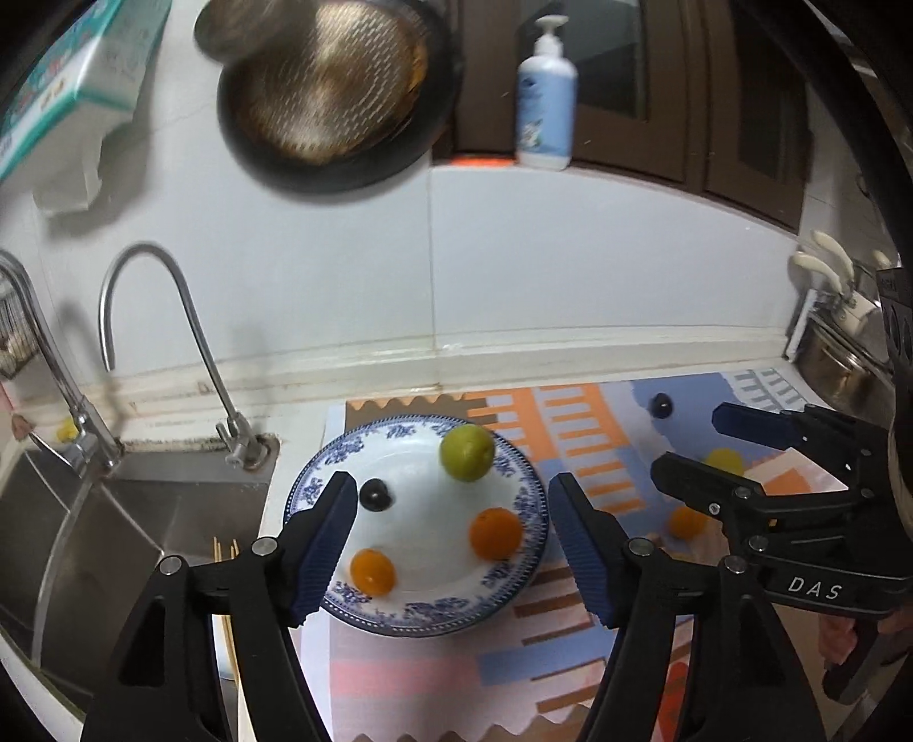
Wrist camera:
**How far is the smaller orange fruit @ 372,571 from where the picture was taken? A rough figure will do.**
~8 in

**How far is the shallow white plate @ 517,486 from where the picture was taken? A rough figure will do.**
~11 in

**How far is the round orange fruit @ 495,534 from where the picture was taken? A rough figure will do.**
~9 in

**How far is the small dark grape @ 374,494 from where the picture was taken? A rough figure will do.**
~11 in

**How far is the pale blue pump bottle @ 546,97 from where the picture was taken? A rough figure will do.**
~10 in

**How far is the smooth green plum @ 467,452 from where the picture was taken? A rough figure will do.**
~11 in

